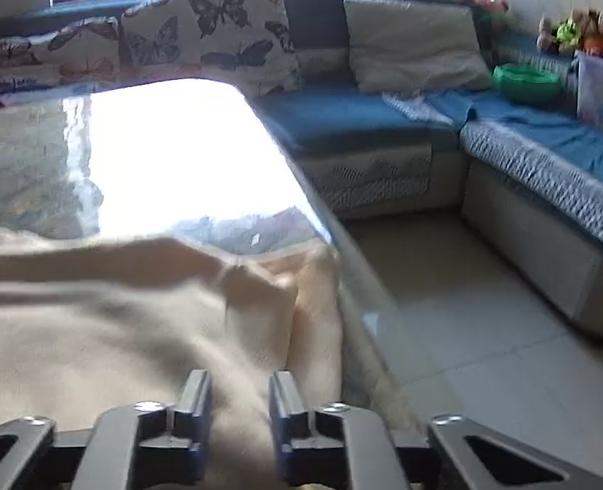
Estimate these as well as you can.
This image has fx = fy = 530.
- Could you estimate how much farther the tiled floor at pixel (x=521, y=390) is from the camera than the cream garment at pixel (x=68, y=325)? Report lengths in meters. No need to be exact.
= 0.9
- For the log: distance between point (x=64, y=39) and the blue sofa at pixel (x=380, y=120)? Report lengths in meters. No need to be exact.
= 1.1
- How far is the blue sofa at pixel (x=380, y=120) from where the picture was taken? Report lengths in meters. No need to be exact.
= 1.6
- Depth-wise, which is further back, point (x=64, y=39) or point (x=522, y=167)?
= point (x=64, y=39)
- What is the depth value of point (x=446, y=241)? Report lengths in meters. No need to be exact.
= 1.7
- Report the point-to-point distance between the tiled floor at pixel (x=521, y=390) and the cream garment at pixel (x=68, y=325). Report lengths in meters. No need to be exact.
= 1.1
